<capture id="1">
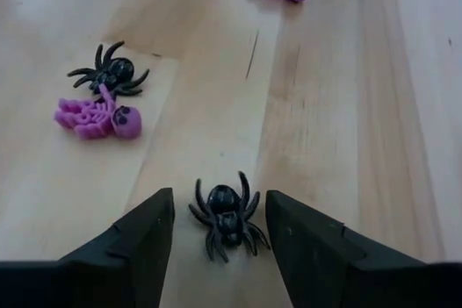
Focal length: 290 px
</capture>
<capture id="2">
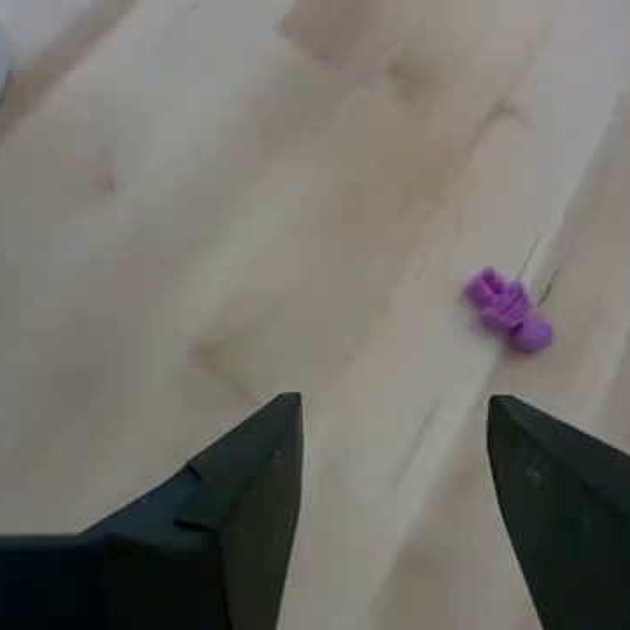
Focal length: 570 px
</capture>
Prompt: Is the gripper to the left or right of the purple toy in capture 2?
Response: left

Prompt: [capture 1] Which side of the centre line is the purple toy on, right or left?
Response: left

